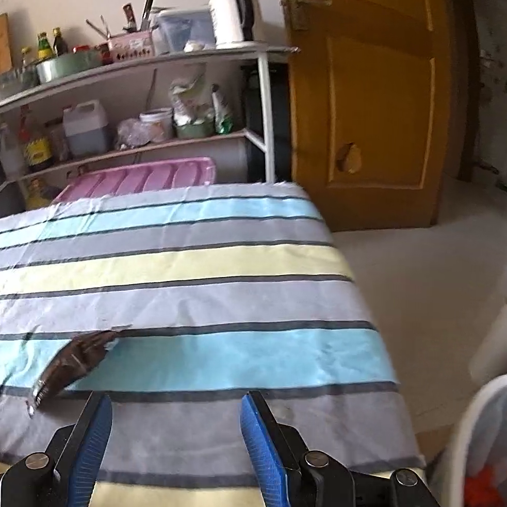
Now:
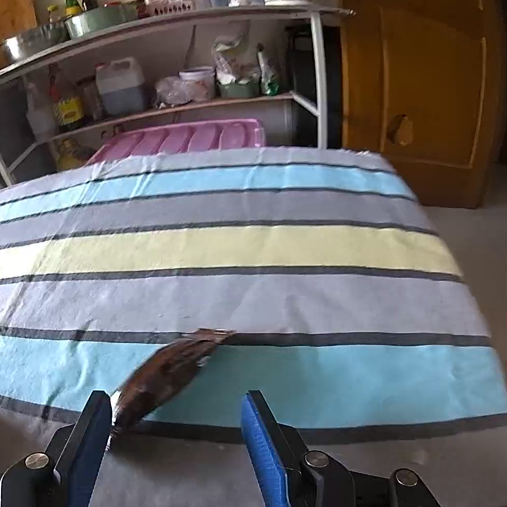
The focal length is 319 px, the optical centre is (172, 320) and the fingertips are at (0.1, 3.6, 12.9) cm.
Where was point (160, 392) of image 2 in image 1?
[76, 369]
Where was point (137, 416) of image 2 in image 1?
[59, 386]
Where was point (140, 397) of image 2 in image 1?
[59, 371]
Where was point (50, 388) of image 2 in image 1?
[5, 373]
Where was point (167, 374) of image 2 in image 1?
[81, 355]
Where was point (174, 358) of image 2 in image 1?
[85, 343]
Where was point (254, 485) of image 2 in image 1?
[141, 430]
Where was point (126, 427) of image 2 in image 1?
[51, 394]
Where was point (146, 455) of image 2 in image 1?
[67, 412]
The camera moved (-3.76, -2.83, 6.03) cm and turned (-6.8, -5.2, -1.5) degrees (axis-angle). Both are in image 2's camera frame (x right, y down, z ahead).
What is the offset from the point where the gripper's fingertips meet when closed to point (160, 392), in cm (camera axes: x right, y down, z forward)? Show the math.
Same point in image 1: (76, 369)
Lens distortion: small
Without the rotation = (76, 369) rotated by (6.8, 5.2, 1.5) degrees = (107, 328)
Disparity in y = 328 − 392 = -64 px
Pixels from centre = 328 − 320 = 8 px
Depth = (focal length × move down − pixels from centre × move ahead) / disparity = (319 × (-2.83) − 8 × 6.03) / (-64) = (-902.77 − 48.24) / (-64) = -951.01 / (-64) = 14.9 cm
Right of the camera = (x − centre x) × depth / focal length = (160 − 172) × 14.9 / 319 = -0.6 cm
Down from the camera = (y − centre y) × depth / focal length = (392 − 320) × 14.9 / 319 = 3.4 cm
Offset = (right, down, depth) − fingertips = (-0.6, 3.4, 14.9) − (0.1, 3.6, 12.9) = (-0.7, -0.2, 2.0) cm
Between the fingers? no
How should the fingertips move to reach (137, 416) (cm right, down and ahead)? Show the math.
Same point in image 1: (59, 386)
Lens distortion: small
Without the rotation = (59, 386) rotated by (6.8, 5.2, 1.5) degrees = (91, 344)
Disparity in y = 344 − 416 = -72 px
Pixels from centre = 344 − 320 = 24 px
Depth = (focal length × move down − pixels from centre × move ahead) / disparity = (319 × (-2.83) − 24 × 6.03) / (-72) = (-902.77 − 144.72) / (-72) = -1047.49 / (-72) = 14.5 cm
Right of the camera ≈ -1.7 cm
Down from the camera ≈ 4.6 cm
Offset = (right, down, depth) − fingertips = (-1.7, 4.6, 14.5) − (0.1, 3.6, 12.9) = (-1.8, 1.0, 1.6) cm
Between the fingers? maybe
